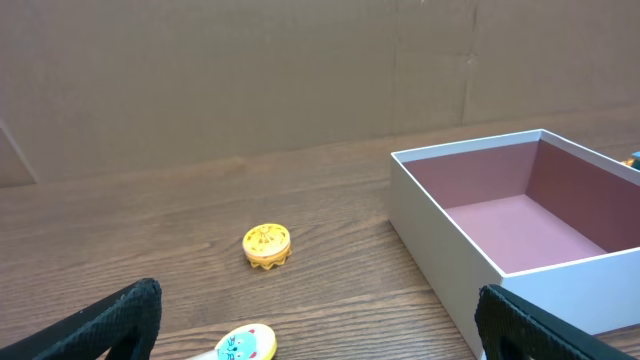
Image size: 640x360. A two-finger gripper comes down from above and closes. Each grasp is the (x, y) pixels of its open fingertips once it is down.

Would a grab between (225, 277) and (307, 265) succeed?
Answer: No

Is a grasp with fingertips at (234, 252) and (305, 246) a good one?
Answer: Yes

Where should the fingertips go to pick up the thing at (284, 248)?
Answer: [[237, 259], [300, 244]]

